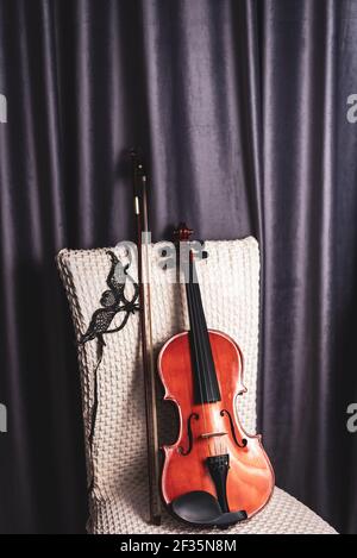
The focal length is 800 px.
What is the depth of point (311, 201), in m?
1.834
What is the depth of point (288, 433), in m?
1.923
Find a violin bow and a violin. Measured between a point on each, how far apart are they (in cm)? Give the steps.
Violin bow: at (148, 332), depth ≈ 156.2 cm
Violin: at (208, 421), depth ≈ 150.5 cm
Offset in the image plane ≈ 20.2 cm
Depth offset = 156.2 - 150.5 = 5.7 cm
Straight-line distance = √(offset in the image plane² + depth offset²) = √(20.2² + 5.7²) = 21.0 cm
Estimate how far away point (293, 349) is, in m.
1.884
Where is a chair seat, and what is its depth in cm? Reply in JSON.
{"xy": [260, 522], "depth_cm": 148.9}
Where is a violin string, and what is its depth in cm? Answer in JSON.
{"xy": [202, 337], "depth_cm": 154.9}
